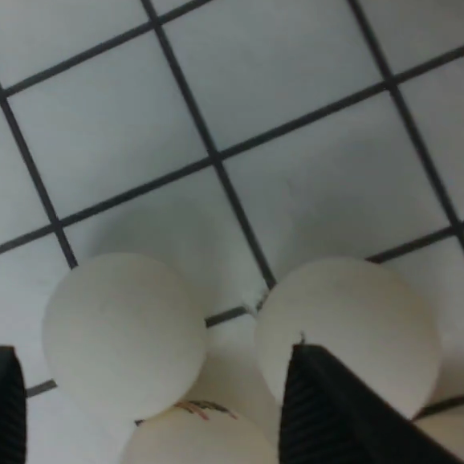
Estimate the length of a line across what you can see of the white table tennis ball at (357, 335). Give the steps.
True span ~ 3.9 cm
Endpoints: (257, 323), (439, 345)
Span in pixels = sqrt((439 - 257)**2 + (345 - 323)**2) = 183 px
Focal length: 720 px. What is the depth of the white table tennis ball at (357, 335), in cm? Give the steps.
Distance from the camera = focal length * true span / span in pixels = 720 * 3.9 / 183 = 15.3 cm
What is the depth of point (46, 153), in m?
0.197
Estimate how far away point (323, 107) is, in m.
0.185
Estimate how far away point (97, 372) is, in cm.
16.9
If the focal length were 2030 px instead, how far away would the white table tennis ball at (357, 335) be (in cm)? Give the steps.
Distance from the camera = focal length * true span / span in pixels = 2030 * 3.9 / 183 = 43.3 cm
